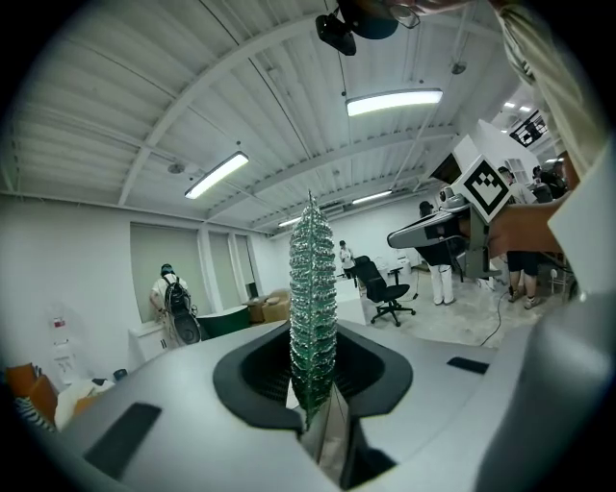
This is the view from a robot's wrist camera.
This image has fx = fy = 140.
Would the point at <350, 167> be more than 5 m from the camera in this shot?
Answer:
no
What's the distance to the point at <402, 293> from the camera position?
Answer:
approximately 1.86 m
I want to know how far the point at <274, 161> is from the camera.
Answer:
approximately 2.20 m
